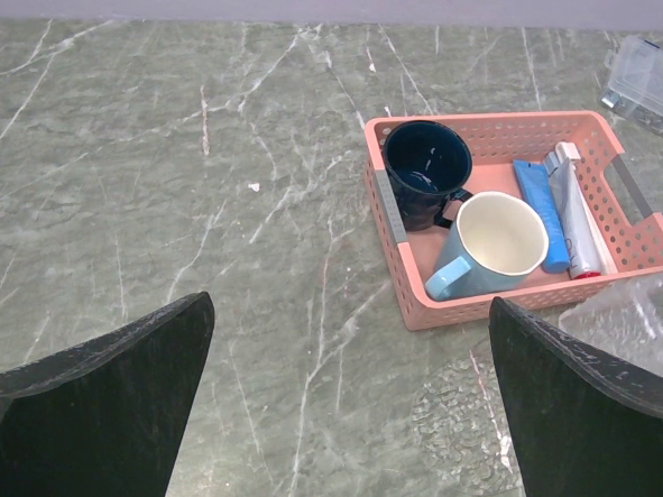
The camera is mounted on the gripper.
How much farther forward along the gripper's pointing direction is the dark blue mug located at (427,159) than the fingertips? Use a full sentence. The remaining forward travel before the fingers are even with the dark blue mug located at (427,159) is 32.1 centimeters.
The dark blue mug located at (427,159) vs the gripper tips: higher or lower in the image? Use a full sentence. In the image, the dark blue mug located at (427,159) appears higher than the gripper tips.
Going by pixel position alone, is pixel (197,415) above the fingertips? No.
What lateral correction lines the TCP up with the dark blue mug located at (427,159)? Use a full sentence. I need to move sideways to line up with the dark blue mug located at (427,159), and the move is 6.6 centimeters right.
